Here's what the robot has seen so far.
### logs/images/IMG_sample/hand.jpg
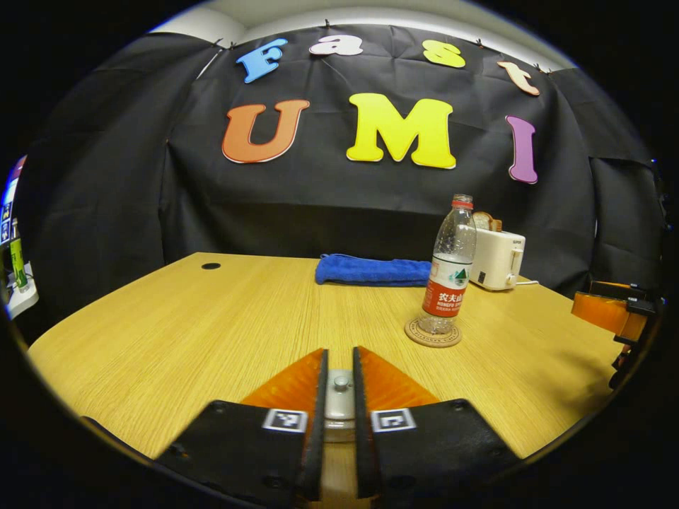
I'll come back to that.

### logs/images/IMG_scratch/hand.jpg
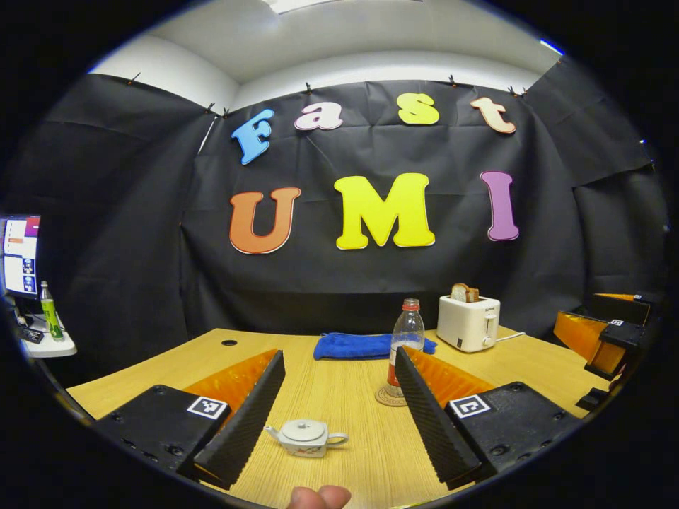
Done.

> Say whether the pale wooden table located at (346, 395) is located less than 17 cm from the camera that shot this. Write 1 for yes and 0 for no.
0
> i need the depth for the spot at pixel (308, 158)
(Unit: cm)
Approx. 84.6 cm
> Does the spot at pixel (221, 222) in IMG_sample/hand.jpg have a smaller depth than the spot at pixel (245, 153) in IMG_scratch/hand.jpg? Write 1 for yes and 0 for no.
1
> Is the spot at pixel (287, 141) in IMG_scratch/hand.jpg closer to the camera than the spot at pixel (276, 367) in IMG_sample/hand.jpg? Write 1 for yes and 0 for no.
0
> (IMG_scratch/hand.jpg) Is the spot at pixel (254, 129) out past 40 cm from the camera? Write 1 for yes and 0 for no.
1
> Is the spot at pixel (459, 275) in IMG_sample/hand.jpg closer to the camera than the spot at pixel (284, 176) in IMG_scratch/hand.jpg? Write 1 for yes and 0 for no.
1
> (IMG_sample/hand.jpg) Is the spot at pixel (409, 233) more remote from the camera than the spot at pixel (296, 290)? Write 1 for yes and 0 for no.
1
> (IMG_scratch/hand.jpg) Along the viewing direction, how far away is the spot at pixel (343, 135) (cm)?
Approx. 82.4 cm
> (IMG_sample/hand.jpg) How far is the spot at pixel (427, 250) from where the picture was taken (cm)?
Approx. 65.4 cm
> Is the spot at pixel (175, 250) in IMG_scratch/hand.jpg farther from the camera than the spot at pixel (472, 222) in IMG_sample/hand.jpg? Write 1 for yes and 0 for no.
1
